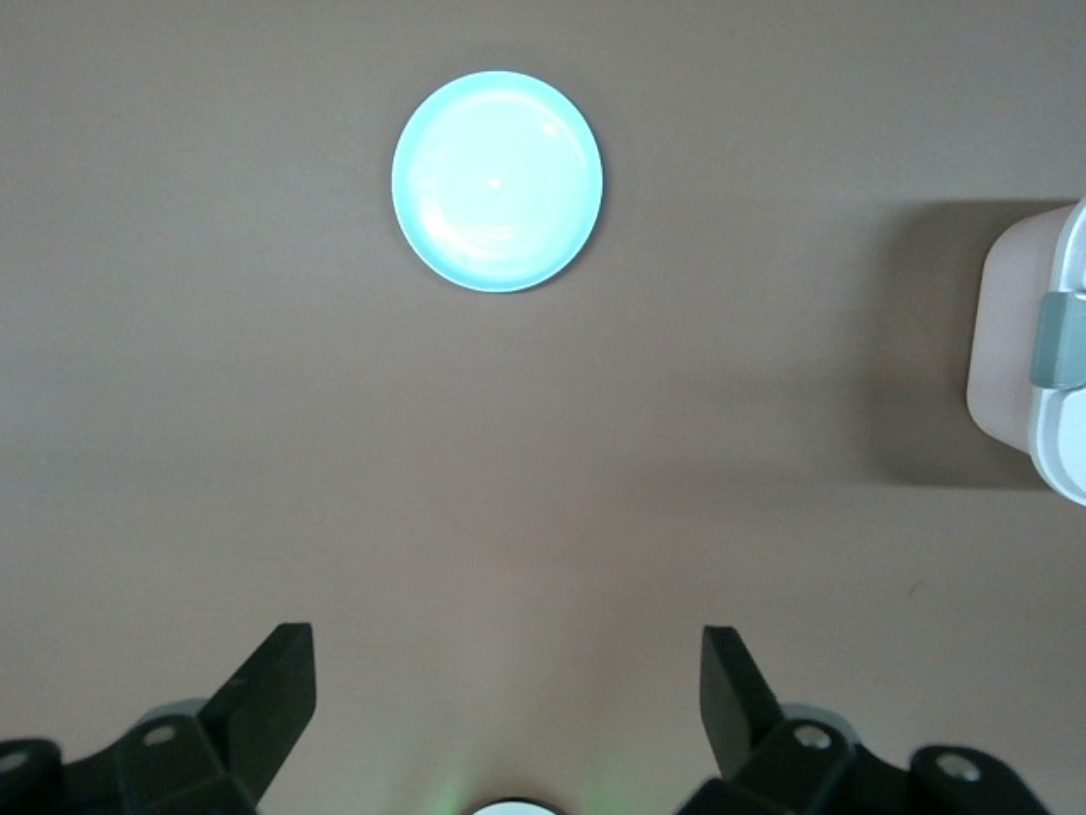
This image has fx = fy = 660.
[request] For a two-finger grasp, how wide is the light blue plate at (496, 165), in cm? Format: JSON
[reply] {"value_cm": 18.3}
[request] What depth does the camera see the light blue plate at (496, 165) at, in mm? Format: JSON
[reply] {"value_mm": 580}
